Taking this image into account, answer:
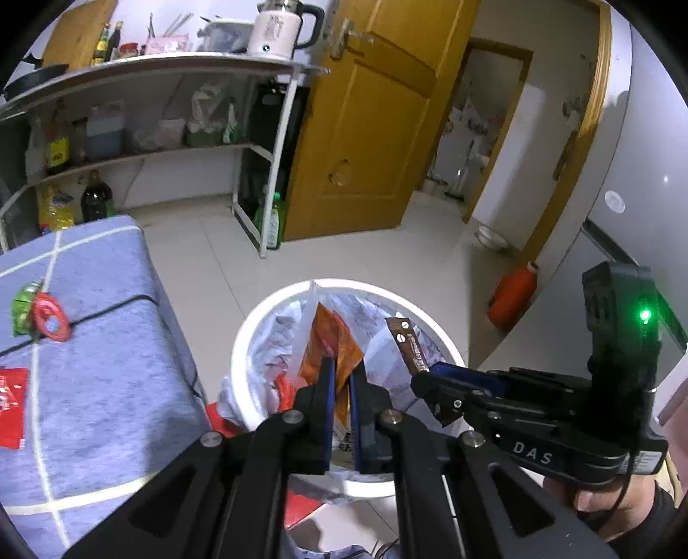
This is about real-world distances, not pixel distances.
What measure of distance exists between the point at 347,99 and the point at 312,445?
1.087 m

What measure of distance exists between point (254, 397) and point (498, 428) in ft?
0.580

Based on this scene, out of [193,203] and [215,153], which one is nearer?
[215,153]

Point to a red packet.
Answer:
[11,400]

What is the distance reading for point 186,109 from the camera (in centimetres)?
75.5

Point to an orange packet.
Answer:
(331, 344)

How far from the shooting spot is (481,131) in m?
2.738

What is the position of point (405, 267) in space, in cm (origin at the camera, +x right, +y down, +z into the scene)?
(31.5, -13.4, 125.3)

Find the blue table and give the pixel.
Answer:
(99, 387)

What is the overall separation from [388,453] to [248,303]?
2.651 ft

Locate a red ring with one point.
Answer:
(52, 320)

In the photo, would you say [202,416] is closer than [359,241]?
Yes

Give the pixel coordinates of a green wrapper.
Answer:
[22, 301]

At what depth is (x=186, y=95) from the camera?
2.335 ft

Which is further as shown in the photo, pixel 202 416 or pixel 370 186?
pixel 370 186

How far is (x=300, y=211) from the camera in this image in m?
1.062

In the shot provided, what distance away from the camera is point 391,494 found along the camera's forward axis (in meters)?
0.154

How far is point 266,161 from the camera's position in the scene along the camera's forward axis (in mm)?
896

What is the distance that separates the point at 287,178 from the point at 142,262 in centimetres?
88.1

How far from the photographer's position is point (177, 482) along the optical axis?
44 millimetres

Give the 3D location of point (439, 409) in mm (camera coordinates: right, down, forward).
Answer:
(63, 73, 150)

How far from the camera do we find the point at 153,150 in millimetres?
669
